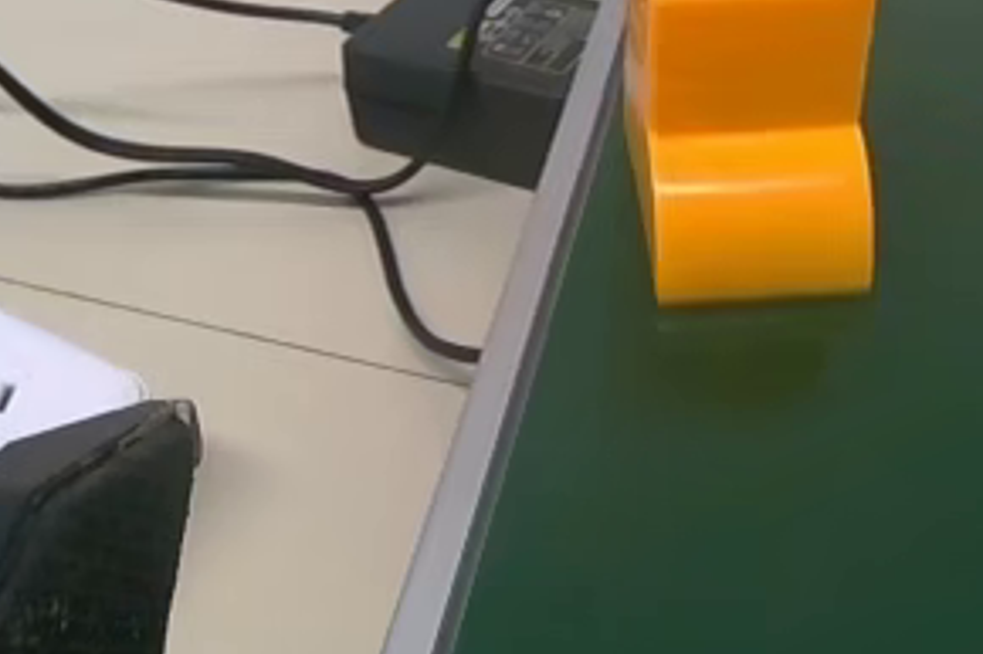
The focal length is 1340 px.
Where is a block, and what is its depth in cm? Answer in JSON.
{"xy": [750, 35], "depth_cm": 19.6}
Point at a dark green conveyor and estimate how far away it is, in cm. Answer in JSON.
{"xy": [855, 621], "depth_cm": 16.1}
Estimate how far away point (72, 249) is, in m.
0.347
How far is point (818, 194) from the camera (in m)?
0.203
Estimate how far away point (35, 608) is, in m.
0.071
